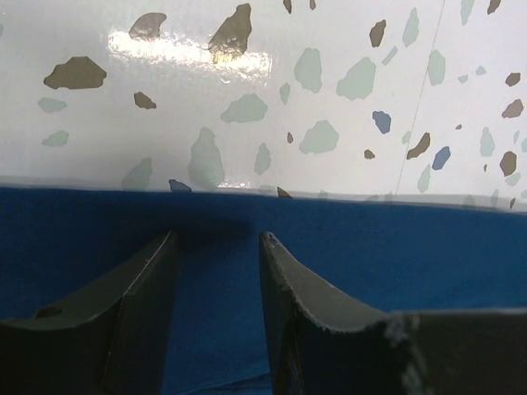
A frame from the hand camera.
In which lateral direction, left or right, does the flat navy cloth at (398, 250) sit relative to the gripper?
right
How far off is the flat navy cloth at (398, 250) from whoever took this picture?
about 21 cm
